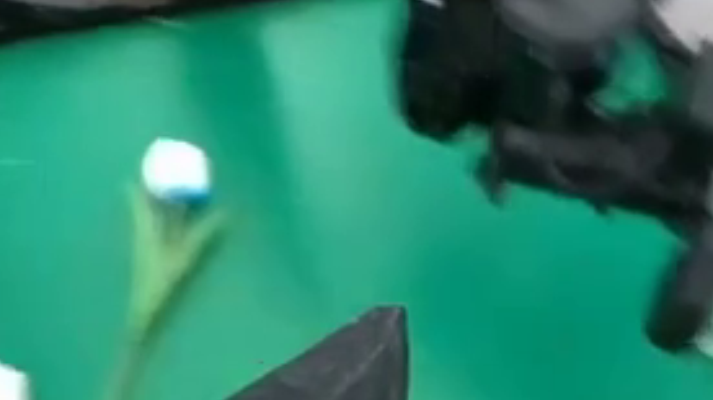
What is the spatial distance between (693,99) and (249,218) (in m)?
0.347

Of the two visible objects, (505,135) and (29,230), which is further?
(29,230)

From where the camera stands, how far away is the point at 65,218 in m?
0.636

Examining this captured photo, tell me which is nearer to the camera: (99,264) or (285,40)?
(99,264)

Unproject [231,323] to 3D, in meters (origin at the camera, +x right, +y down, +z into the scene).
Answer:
(-0.081, 0.084, 0.589)

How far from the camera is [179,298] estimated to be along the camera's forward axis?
599mm

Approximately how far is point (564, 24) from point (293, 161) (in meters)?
0.306

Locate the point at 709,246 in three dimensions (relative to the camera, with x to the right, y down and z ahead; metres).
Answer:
(0.181, 0.024, 0.407)

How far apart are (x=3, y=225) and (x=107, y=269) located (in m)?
0.082

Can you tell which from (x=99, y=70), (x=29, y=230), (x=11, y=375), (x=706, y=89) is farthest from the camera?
(x=99, y=70)

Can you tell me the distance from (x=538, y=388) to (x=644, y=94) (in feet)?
1.006

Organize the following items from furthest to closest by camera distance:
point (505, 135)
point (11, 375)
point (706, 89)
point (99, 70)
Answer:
1. point (99, 70)
2. point (11, 375)
3. point (505, 135)
4. point (706, 89)

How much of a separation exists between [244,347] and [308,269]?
72 mm

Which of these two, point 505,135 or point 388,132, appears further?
point 388,132

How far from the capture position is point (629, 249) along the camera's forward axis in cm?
62.4

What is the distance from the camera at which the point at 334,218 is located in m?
0.638

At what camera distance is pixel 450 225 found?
0.636m

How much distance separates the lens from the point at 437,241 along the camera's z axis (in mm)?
628

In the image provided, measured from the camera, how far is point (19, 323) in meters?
0.590

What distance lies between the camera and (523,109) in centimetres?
45.5

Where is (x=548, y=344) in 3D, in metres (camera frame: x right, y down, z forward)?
(0.136, 0.102, 0.579)

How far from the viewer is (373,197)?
64.9cm

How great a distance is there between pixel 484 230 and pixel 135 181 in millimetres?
260
